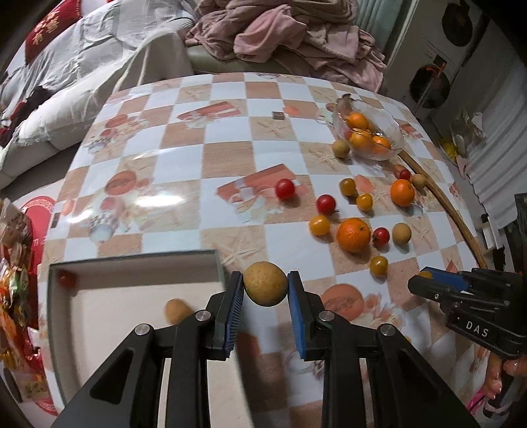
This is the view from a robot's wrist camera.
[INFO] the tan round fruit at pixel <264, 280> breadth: 2.6 centimetres.
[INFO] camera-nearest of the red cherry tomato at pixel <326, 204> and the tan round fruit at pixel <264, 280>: The tan round fruit.
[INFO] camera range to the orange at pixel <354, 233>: 18.6 centimetres.
